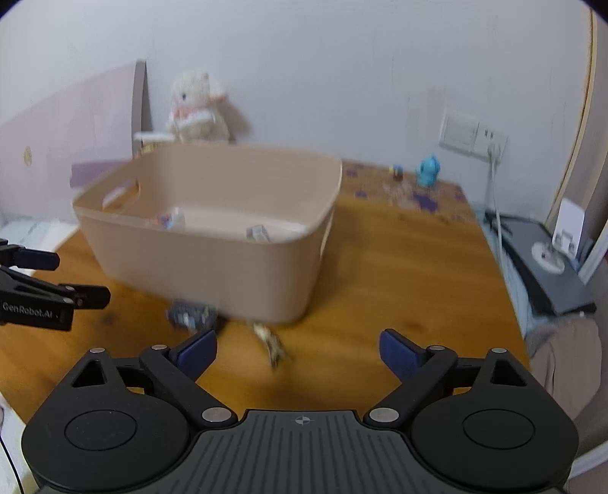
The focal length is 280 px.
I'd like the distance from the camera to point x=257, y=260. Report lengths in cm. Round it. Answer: 21
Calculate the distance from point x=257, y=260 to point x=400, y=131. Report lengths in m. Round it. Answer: 0.55
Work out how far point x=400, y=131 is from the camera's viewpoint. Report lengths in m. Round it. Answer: 0.58
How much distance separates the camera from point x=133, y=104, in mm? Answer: 575
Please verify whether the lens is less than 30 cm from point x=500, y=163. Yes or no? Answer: No
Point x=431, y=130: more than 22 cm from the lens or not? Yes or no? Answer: Yes
